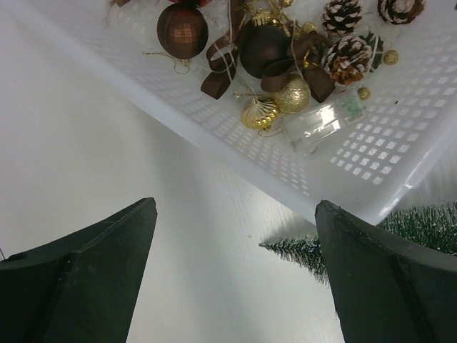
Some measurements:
Judging by the image, how wide do you think the gold glitter ball at (293, 99) is? Answer in centimeters. Round it. 3
Let me check the distance from the gold glitter ball at (293, 99) to the frosted pinecone at (341, 16). Answer in centimeters. Round it. 8
Can you tell how far the gold glitter ball at (293, 99) is from the camera? Answer in centimeters. Round it. 25
